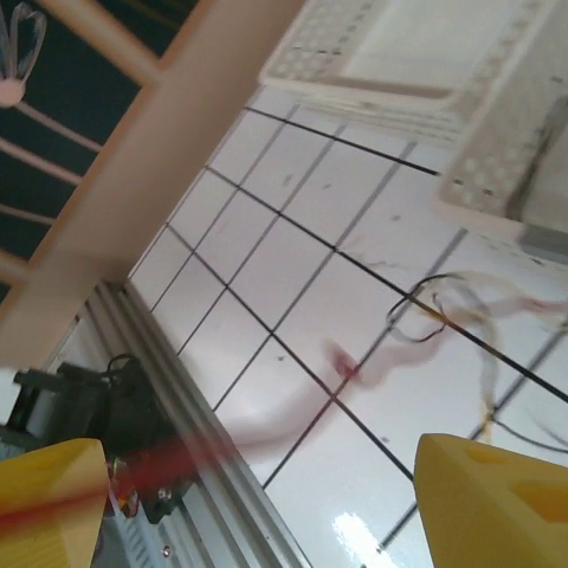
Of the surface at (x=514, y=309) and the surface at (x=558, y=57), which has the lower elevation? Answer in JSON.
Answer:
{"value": "surface at (x=514, y=309)"}
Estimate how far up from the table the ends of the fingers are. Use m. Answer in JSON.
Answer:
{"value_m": 0.247}
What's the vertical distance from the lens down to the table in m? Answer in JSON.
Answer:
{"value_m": 0.321}
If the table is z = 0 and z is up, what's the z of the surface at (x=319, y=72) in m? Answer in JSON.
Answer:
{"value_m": 0.026}
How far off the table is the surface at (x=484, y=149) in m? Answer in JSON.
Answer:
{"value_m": 0.053}
